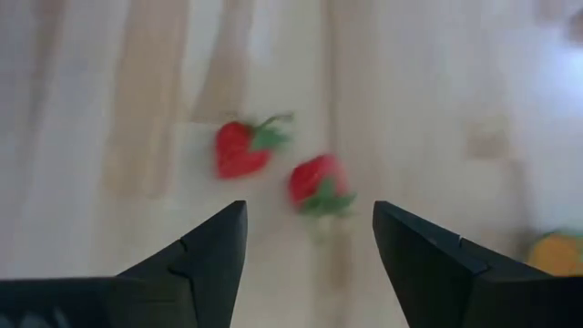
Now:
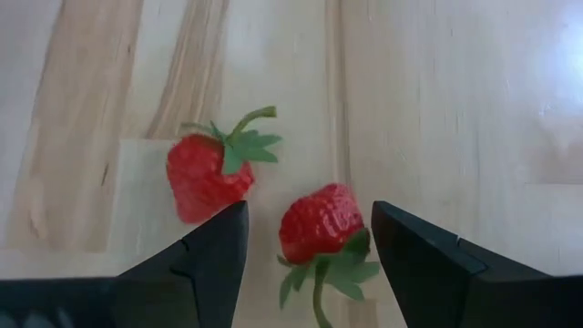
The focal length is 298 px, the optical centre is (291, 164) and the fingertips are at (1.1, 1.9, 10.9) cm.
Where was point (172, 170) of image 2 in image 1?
[216, 146]
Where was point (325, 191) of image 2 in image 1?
[319, 160]
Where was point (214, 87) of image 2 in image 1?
[242, 81]
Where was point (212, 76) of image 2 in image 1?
[240, 74]
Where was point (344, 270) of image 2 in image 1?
[331, 210]
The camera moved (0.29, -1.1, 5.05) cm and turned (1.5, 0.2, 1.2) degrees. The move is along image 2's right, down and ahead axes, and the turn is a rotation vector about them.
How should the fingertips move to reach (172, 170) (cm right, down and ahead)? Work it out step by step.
Same point in image 1: (216, 146)
Lens distortion: small
Without the rotation = (216, 146) rotated by (-1.5, -0.2, -1.2) degrees = (215, 155)
Parallax in x = 215 - 172 = 43 px
Pixels from centre = 215 - 291 = -76 px
Depth = (focal length × move right - pixels from centre × move ahead) / parallax = (298 × 0.29 - (-76) × 5.05) / 43 = (86.42 - (-383.8)) / 43 = 470.22 / 43 = 10.9 cm
Right of the camera = (x - centre x) × depth / focal length = (172 - 291) × 10.9 / 298 = -4.4 cm
Down from the camera = (y - centre y) × depth / focal length = (170 - 164) × 10.9 / 298 = 0.2 cm
Offset = (right, down, depth) - fingertips = (-4.4, 0.2, 10.9) - (1.1, 1.9, 10.9) = (-5.5, -1.7, 0.0) cm
Would the fingertips close on that exact spot? no
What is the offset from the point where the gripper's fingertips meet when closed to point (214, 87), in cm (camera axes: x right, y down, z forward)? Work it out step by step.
Same point in image 1: (242, 81)
Lens distortion: small
Without the rotation = (242, 81) rotated by (-1.5, -0.2, -1.2) degrees = (240, 90)
Parallax in x = 240 - 214 = 26 px
Pixels from centre = 240 - 291 = -51 px
Depth = (focal length × move right - pixels from centre × move ahead) / parallax = (298 × 0.29 - (-51) × 5.05) / 26 = (86.42 - (-257.55)) / 26 = 343.97 / 26 = 13.2 cm
Right of the camera = (x - centre x) × depth / focal length = (214 - 291) × 13.2 / 298 = -3.4 cm
Down from the camera = (y - centre y) × depth / focal length = (87 - 164) × 13.2 / 298 = -3.4 cm
Offset = (right, down, depth) - fingertips = (-3.4, -3.4, 13.2) - (1.1, 1.9, 10.9) = (-4.5, -5.3, 2.3) cm
Would the fingertips close on that exact spot? no
